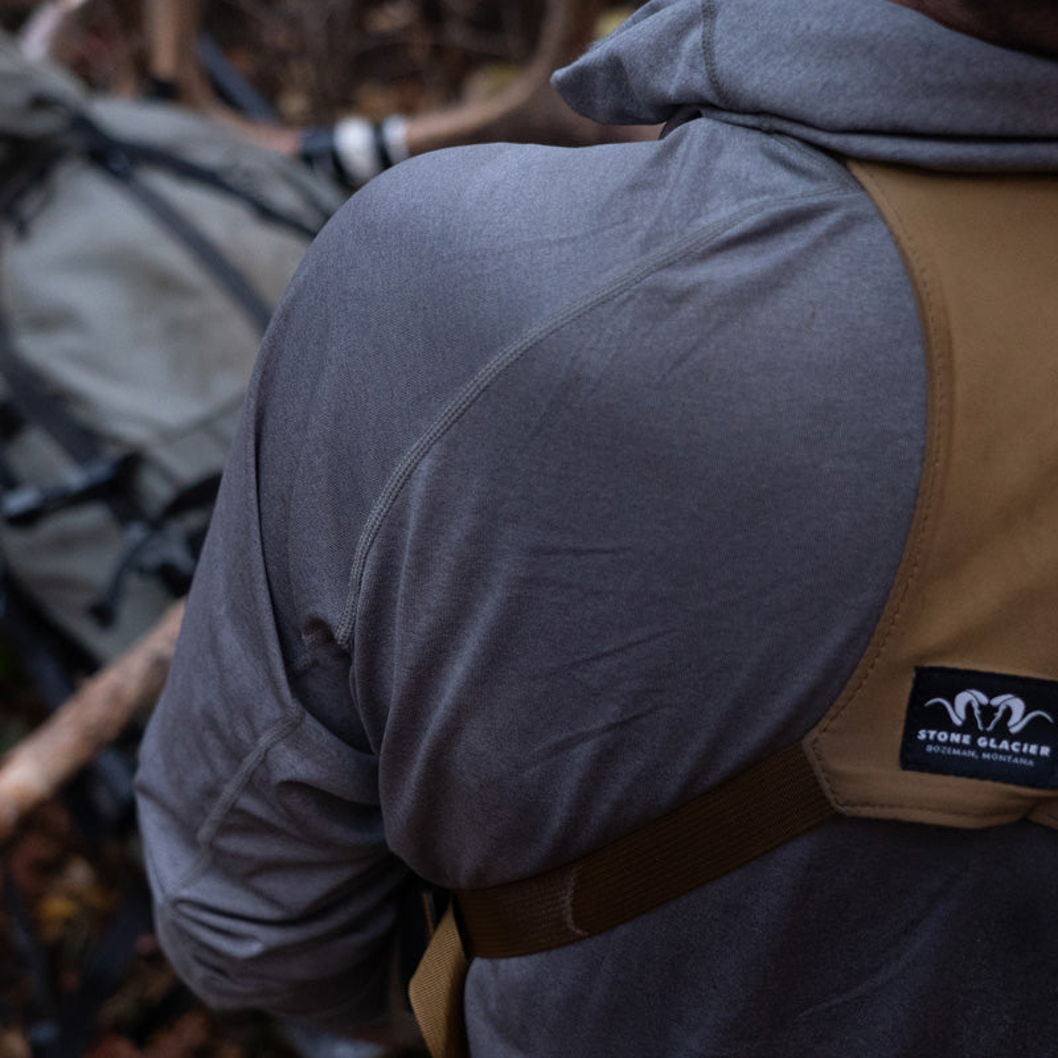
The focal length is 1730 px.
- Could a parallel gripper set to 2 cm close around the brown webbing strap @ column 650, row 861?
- No.
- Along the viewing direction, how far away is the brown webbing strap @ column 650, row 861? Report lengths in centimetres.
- 76.2 cm.
